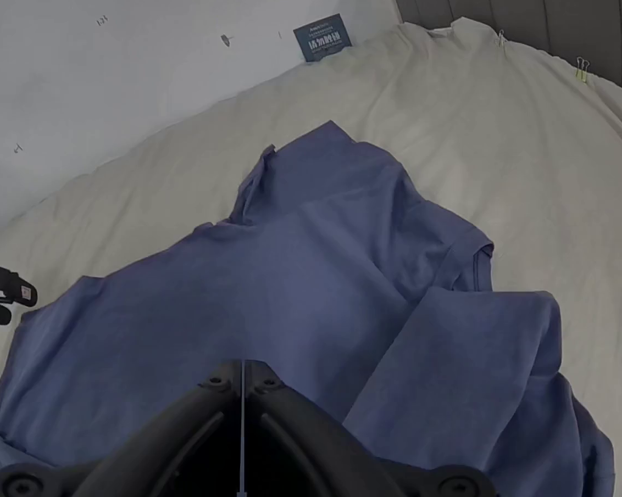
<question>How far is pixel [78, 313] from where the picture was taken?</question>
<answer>32.1 centimeters</answer>
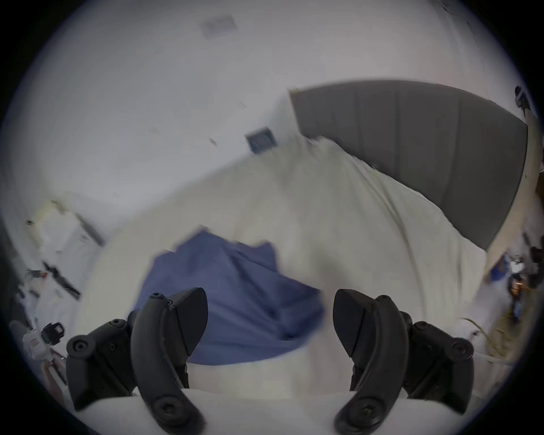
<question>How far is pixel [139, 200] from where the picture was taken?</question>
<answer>102.0 centimeters</answer>
